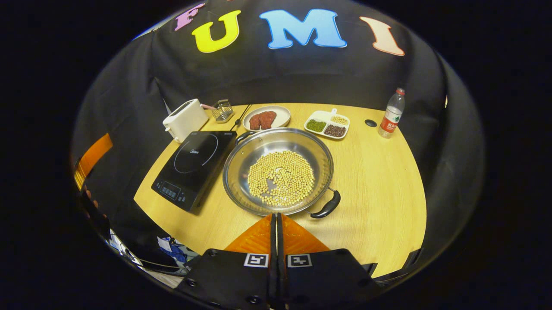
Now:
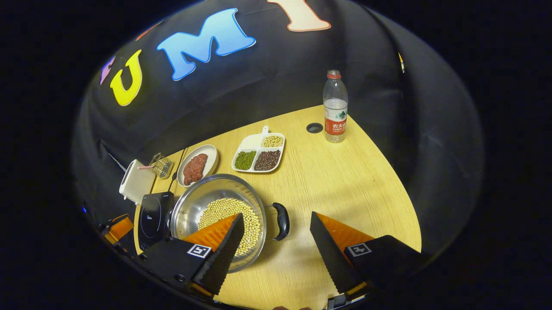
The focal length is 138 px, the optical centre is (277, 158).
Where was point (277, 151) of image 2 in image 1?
[343, 128]
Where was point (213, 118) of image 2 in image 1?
[290, 88]
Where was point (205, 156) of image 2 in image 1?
[275, 114]
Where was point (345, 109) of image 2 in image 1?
[400, 116]
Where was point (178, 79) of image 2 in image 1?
[273, 48]
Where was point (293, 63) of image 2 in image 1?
[369, 71]
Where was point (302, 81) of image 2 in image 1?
[371, 86]
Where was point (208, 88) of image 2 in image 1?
[297, 63]
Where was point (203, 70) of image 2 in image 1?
[298, 50]
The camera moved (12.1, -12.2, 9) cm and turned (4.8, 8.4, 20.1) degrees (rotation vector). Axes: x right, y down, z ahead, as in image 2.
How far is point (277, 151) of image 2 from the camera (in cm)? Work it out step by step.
In image 1: (343, 128)
Lens distortion: too large to triangulate
Depth ≈ 38.9 cm
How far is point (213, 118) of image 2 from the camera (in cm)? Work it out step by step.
In image 1: (290, 88)
Lens distortion: too large to triangulate
Depth ≈ 52.5 cm
